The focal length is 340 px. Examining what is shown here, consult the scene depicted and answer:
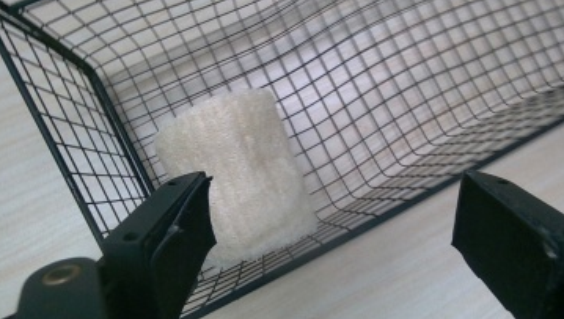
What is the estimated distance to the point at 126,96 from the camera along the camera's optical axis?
21.7 cm

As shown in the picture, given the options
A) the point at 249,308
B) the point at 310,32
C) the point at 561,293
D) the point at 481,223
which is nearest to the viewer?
the point at 561,293

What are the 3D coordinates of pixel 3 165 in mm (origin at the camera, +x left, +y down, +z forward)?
(165, 4, 211)

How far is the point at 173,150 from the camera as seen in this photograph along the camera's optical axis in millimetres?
162

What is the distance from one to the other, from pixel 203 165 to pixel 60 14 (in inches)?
5.87

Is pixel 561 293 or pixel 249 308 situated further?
pixel 249 308

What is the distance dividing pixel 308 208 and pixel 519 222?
0.107 m

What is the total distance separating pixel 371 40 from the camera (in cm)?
23.4

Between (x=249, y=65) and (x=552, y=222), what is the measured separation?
0.633 ft

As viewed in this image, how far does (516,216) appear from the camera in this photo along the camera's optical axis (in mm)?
71

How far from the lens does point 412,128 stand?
0.229m

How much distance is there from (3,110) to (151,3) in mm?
110

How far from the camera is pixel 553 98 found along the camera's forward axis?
0.234m

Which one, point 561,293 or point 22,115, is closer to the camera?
point 561,293

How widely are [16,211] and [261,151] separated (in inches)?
6.27

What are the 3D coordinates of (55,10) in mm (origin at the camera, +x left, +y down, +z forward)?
(138, -91, 218)

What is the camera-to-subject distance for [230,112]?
15.6 cm

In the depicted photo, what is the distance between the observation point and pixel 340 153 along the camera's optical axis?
225 mm

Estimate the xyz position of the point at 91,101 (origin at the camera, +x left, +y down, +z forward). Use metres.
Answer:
(0.116, -0.036, 0.216)

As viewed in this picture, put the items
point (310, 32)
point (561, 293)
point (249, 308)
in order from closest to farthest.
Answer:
point (561, 293) → point (249, 308) → point (310, 32)

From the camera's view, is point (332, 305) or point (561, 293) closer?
point (561, 293)

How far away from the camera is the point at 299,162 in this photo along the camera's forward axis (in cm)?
22.2

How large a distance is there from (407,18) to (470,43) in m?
0.049
